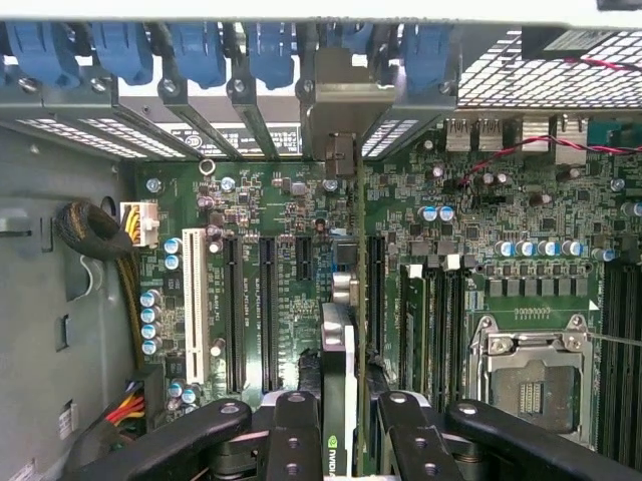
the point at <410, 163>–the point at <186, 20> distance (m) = 0.173
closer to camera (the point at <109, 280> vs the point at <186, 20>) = point at <186, 20>
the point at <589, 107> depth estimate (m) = 0.196
